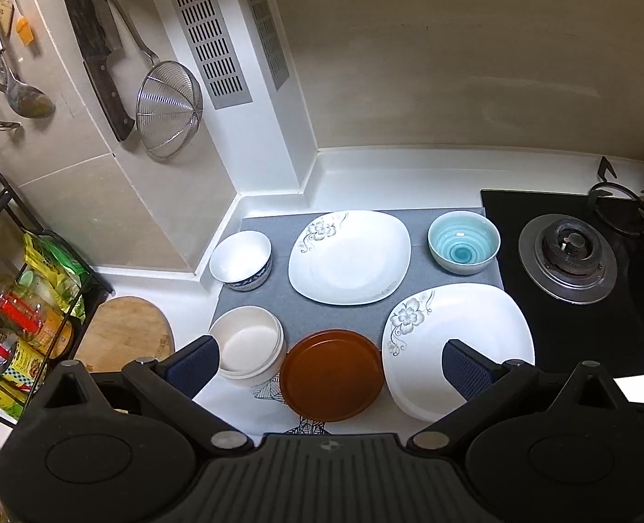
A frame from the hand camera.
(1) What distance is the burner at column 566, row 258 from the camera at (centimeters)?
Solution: 46.4
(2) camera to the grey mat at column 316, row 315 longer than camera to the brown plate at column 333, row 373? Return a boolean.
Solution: True
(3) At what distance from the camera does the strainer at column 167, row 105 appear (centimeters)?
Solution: 43.6
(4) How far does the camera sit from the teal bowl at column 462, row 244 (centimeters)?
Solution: 56.8
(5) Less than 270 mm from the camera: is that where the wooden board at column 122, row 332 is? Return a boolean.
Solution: False
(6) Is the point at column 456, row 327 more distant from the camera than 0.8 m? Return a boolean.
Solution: False
